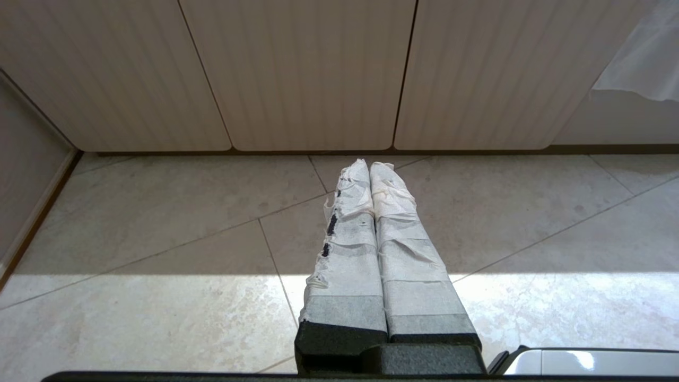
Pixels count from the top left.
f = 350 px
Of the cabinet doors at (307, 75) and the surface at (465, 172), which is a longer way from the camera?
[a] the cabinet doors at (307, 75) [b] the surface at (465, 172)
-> b
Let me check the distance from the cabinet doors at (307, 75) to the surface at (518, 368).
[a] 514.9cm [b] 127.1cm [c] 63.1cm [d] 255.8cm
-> c
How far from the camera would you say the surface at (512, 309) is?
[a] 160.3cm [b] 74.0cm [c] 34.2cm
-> b
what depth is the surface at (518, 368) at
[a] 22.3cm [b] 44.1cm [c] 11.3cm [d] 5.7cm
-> b
